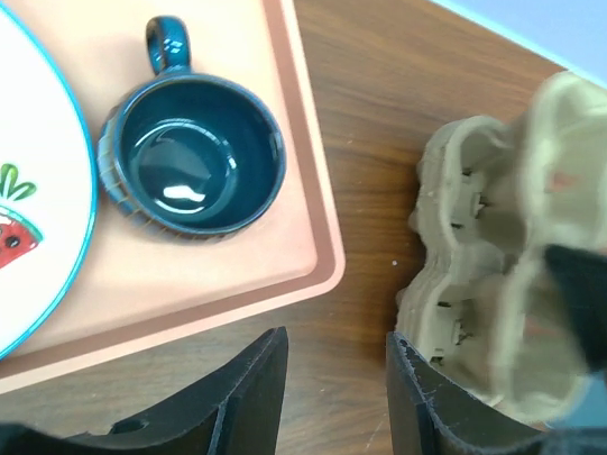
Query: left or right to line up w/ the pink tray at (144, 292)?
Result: Left
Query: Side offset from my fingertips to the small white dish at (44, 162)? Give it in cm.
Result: 14.4 centimetres left
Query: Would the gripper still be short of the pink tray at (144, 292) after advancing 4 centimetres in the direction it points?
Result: Yes
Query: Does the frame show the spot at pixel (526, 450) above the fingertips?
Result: No
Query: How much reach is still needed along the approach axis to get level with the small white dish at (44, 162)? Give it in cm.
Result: 9.8 centimetres
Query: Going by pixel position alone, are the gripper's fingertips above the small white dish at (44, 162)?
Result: No
